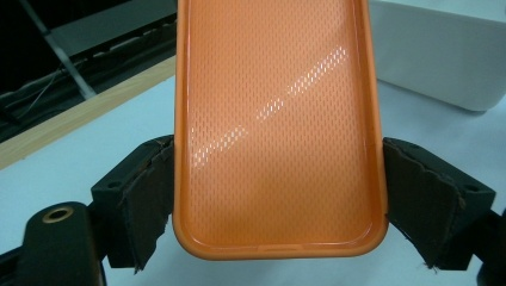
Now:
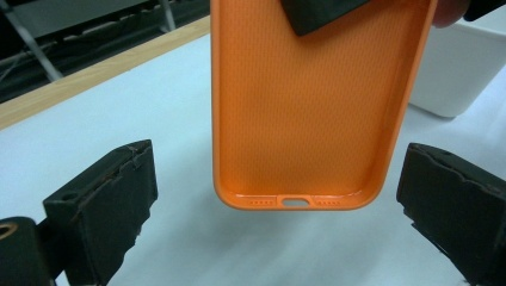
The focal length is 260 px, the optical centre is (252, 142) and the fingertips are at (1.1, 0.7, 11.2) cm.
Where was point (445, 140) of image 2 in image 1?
[474, 136]
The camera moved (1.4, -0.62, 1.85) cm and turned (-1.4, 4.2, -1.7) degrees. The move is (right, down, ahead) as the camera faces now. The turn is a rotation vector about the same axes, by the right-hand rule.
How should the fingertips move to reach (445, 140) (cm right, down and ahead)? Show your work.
Same point in image 1: (474, 136)
Lens distortion: small
With the camera's turn undone = (474, 136) rotated by (1.4, -4.2, 1.7) degrees = (443, 136)
Disparity in y = 136 - 140 = -4 px, too small to triangulate
Depth by eye ≈ 25.2 cm
Right of the camera ≈ 19.0 cm
Down from the camera ≈ -0.3 cm
Offset = (right, down, depth) - fingertips = (19.0, -0.3, 25.2) - (1.1, 0.7, 11.2) = (17.9, -1.0, 14.0) cm
Would the fingertips close on that exact spot? no
